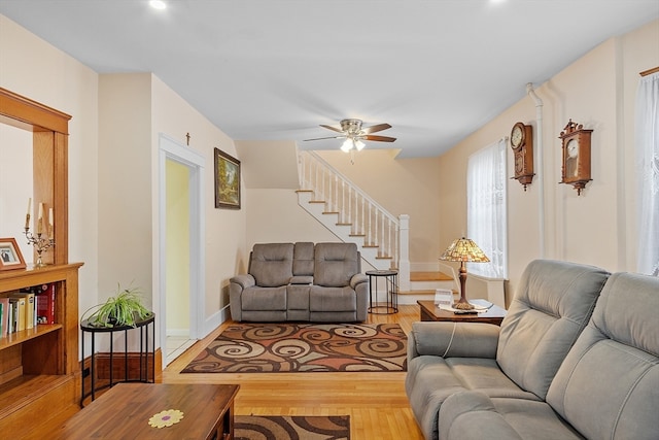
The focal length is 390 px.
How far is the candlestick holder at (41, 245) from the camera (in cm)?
266.6
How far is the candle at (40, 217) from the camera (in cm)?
268.9
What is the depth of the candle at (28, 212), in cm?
255.1
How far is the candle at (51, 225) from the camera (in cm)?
274.8
